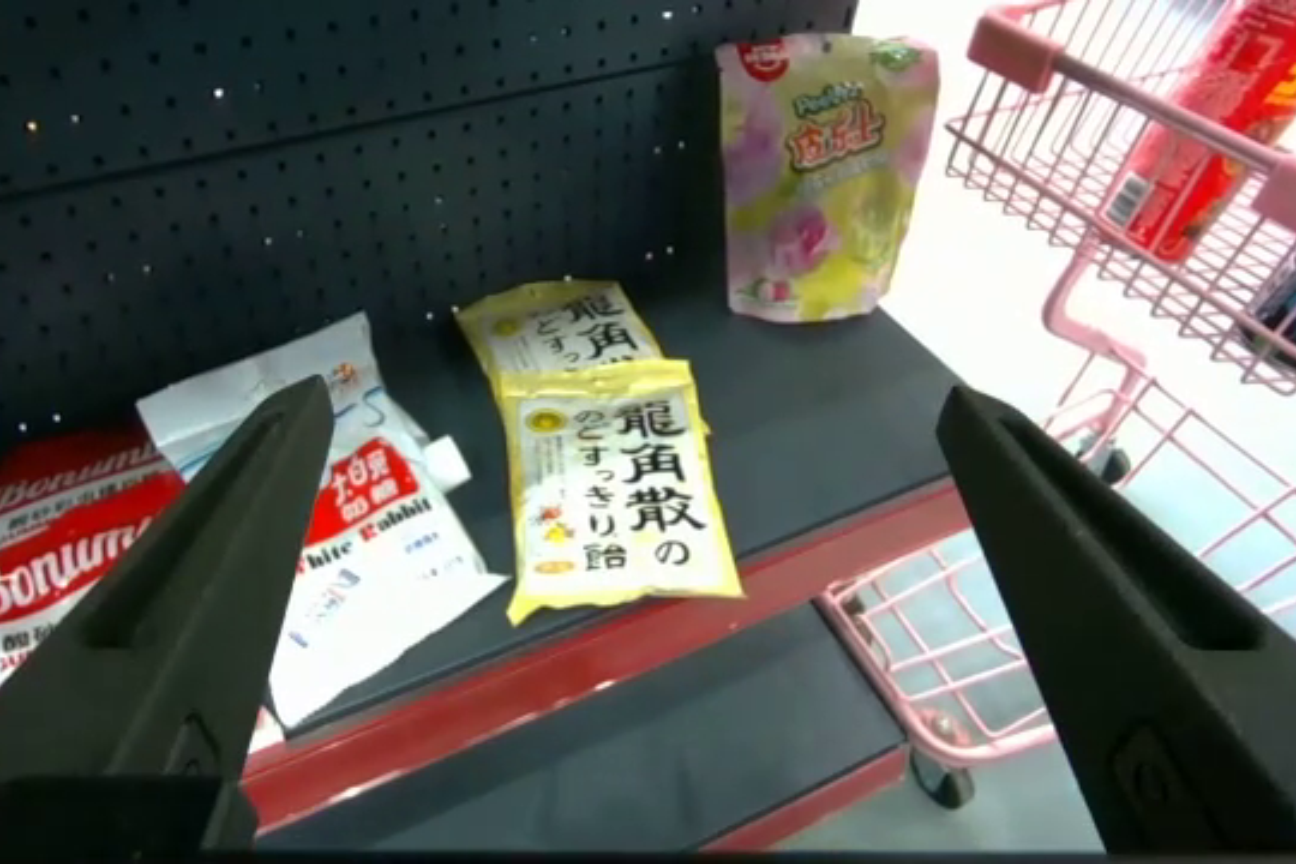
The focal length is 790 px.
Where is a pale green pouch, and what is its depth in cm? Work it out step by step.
Location: (824, 178)
Opposite edges: (722, 181), (923, 172)
Apparent size = √((923 - 722)² + (181 - 172)²) = 201 px
True size ≈ 16.0 cm
Depth = focal length × true size / apparent size = 790 × 16.0 / 201 = 62.9 cm
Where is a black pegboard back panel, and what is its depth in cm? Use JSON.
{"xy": [248, 166], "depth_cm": 49.7}
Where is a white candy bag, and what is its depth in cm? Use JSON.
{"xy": [356, 519], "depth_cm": 45.4}
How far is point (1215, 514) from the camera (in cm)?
123.4
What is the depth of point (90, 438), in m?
0.549
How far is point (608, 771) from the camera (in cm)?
80.6
